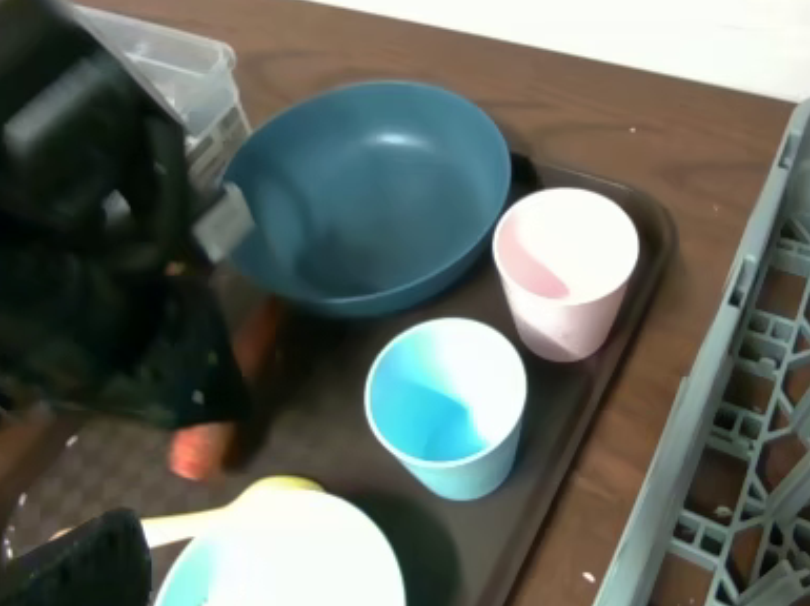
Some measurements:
Q1. Tell me if the cup located at (564, 243) would slide into a 4.3 cm opening without touching the sides.
A1. no

